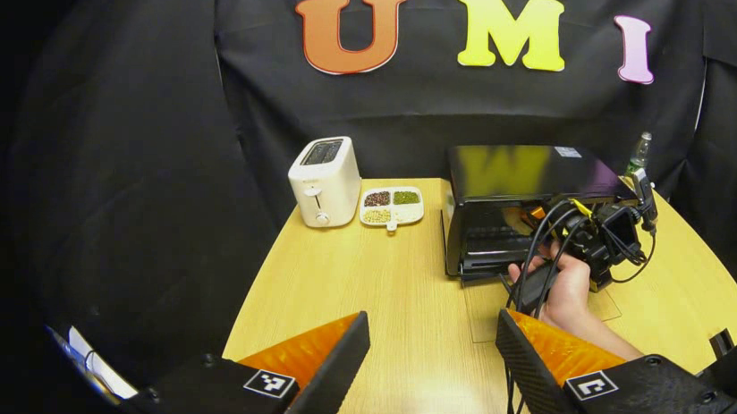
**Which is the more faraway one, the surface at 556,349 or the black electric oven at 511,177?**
the black electric oven at 511,177

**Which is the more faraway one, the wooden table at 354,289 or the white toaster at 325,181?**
the white toaster

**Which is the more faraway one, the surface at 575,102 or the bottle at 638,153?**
the surface at 575,102

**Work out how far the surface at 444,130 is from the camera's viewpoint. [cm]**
77.3 centimetres

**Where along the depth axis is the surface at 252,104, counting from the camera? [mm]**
760 millimetres

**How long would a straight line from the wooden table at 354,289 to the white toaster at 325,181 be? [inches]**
9.5 inches

